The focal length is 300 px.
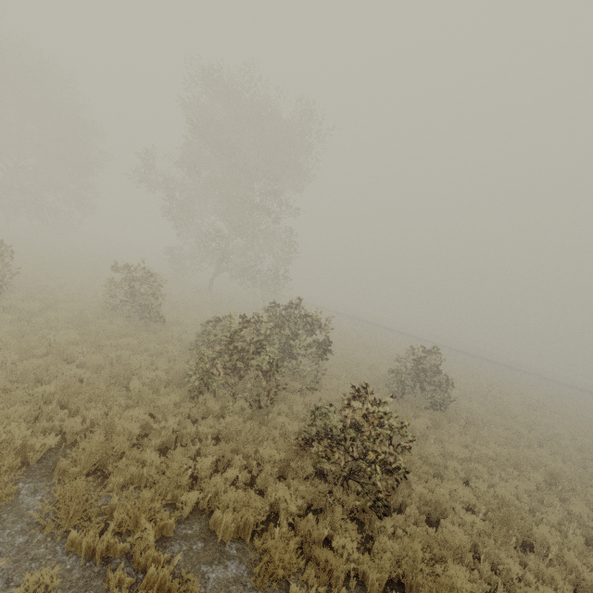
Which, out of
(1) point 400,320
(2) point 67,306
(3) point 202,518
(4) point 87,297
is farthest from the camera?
(1) point 400,320

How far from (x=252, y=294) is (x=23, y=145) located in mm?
27102

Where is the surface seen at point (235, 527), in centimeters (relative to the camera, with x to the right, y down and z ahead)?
(-106, 404, 519)

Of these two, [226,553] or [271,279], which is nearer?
[226,553]

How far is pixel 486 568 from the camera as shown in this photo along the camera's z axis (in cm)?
586

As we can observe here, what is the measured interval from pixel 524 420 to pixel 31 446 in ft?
66.3

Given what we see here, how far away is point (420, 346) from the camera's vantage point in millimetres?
14516

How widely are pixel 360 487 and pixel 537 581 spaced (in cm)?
398

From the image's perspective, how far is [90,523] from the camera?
15.0 ft

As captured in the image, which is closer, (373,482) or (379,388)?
(373,482)

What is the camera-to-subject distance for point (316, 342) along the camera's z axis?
11758 mm

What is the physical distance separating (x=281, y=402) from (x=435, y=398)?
9.94 metres

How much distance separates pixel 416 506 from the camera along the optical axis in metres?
7.11

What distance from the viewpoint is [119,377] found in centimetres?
913

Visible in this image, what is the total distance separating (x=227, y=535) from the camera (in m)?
5.03

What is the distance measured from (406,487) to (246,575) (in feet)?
16.6

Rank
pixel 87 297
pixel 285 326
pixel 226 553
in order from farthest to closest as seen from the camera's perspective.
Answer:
pixel 87 297
pixel 285 326
pixel 226 553

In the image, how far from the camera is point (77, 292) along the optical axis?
634 inches

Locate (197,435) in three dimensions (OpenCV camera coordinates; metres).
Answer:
(-2.52, 3.54, 7.59)

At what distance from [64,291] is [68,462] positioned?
1299 centimetres

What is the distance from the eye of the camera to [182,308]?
19453 mm

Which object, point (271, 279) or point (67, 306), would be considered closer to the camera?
point (67, 306)
